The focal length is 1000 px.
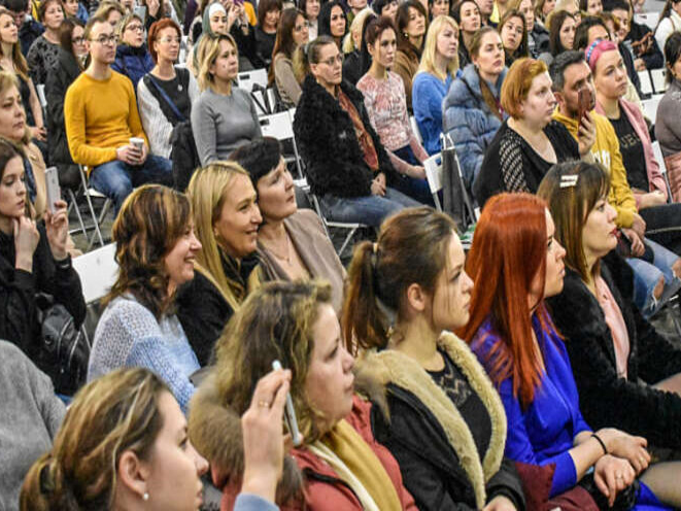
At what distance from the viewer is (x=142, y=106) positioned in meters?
5.43

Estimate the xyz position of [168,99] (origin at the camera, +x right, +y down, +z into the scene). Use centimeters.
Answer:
(-93, -85, 544)

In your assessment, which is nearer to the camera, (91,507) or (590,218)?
(91,507)

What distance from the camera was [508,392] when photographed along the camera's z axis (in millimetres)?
2422

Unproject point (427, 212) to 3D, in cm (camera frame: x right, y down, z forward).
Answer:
(20, -10, 231)

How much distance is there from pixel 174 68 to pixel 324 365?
162 inches

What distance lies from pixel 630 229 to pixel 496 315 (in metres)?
1.86

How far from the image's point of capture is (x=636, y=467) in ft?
8.24

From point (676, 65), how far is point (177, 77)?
266 cm

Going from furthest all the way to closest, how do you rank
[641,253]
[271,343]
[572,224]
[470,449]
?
[641,253] → [572,224] → [470,449] → [271,343]

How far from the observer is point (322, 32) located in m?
7.76

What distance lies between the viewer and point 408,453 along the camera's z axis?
2.10 metres

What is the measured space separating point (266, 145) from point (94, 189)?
84.5 inches

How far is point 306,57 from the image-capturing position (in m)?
5.61

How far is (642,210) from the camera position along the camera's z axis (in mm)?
4438

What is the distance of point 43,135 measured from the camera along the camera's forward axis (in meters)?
5.85

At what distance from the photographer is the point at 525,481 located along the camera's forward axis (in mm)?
2326

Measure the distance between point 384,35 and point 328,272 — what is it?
2.65 m

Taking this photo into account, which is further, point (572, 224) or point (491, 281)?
point (572, 224)

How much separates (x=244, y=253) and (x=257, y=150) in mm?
455

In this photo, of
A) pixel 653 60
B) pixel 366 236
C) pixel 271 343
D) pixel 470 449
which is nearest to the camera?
pixel 271 343

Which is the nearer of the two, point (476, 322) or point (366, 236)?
point (476, 322)

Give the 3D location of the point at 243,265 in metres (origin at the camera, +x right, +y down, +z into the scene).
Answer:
(-0.29, 0.03, 2.98)
